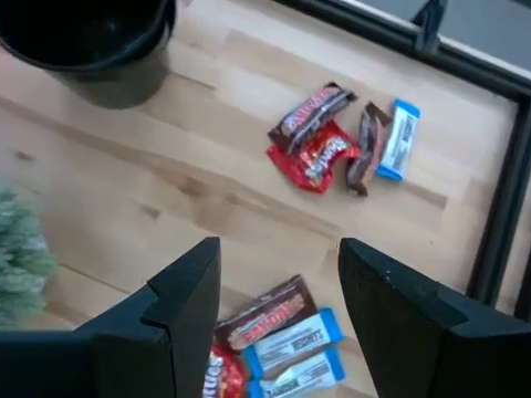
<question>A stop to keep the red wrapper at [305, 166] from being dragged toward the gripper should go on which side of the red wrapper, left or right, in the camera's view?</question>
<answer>Left.</answer>
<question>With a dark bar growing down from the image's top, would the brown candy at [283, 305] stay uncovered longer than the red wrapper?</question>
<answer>Yes.</answer>
